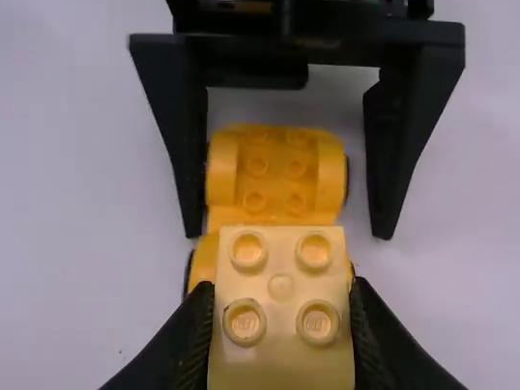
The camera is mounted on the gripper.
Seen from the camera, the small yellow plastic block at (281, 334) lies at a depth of three inches.
